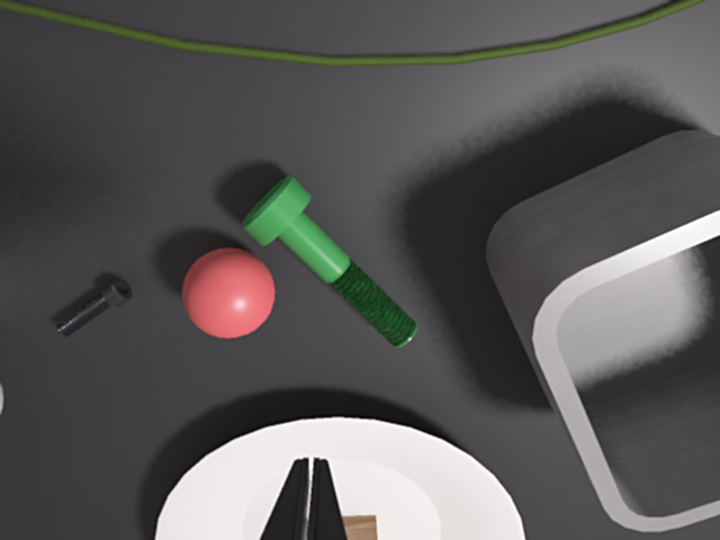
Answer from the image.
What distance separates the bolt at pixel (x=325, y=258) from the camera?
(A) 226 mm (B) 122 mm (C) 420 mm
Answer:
A
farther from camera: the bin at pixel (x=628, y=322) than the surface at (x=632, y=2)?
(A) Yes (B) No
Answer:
A
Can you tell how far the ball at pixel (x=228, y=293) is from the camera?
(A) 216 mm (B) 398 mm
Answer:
A
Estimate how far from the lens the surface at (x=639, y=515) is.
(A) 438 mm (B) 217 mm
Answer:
B
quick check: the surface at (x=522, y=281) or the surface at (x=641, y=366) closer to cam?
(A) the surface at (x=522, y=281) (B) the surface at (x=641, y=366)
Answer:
A
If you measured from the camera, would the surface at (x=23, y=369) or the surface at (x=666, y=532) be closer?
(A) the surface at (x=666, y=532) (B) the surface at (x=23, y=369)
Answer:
B
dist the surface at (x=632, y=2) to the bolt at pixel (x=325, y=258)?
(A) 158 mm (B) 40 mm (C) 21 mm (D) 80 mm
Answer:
A
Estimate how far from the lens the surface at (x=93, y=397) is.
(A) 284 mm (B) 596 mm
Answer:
A
